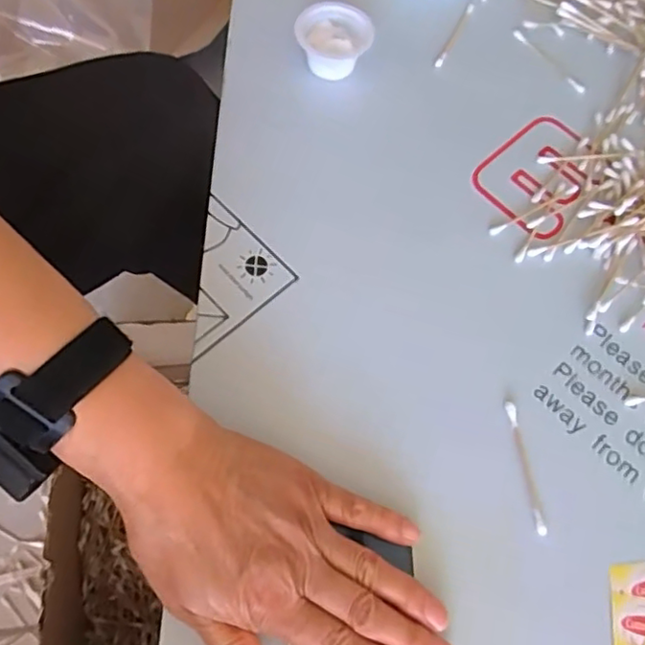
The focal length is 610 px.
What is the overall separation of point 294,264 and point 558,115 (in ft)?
0.745

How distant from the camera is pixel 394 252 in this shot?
39.9 centimetres

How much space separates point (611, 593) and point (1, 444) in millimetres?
314

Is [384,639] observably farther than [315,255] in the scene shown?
No

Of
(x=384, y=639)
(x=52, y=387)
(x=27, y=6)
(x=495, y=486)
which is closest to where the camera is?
(x=52, y=387)

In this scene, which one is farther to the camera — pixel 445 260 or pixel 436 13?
pixel 436 13

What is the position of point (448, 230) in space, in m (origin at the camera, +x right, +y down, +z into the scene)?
(0.083, -0.061, 0.405)

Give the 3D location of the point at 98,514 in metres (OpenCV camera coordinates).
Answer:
(-0.248, 0.212, 0.683)

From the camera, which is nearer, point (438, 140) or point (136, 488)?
point (136, 488)

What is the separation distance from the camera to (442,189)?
1.366 feet

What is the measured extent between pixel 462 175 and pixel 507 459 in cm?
19.3

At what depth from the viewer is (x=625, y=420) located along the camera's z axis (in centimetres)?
35.9

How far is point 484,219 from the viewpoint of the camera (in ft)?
1.338

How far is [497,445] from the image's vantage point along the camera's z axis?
0.348m

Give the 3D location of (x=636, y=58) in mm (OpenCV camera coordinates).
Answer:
(234, -196, 457)

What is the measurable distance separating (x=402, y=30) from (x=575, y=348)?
0.271 meters

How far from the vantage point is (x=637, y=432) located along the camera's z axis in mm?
357

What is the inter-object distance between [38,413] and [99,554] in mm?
480

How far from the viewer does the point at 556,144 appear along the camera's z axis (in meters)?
0.435

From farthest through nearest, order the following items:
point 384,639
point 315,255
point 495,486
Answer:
1. point 315,255
2. point 495,486
3. point 384,639

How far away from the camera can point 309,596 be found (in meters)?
0.291

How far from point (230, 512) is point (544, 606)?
0.557 feet

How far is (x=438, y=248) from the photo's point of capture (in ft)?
1.316
